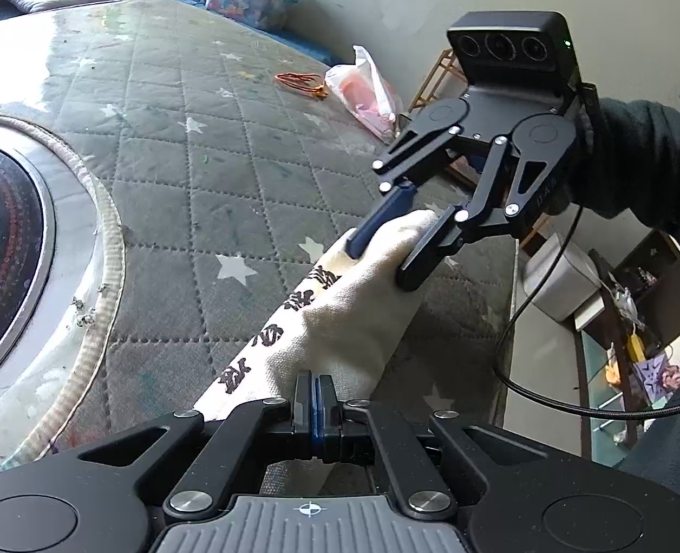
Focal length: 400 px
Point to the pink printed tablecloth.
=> I can't spot any pink printed tablecloth.
Is the quilted cover @ (259,176) out past 20in from the camera? Answer yes or no.
=> no
Find the depth of pixel (347,381). Tell me briefly.
=> That's 7.5in.
Is it the case that the shopping bag @ (340,311) is closer to the camera than pixel (93,153)? Answer yes or no.
=> yes
What's the depth to pixel (649,250)? Tell me briefly.
=> That's 69.2in.
Can the camera see the pink plastic bag right now? Answer yes or no.
=> yes
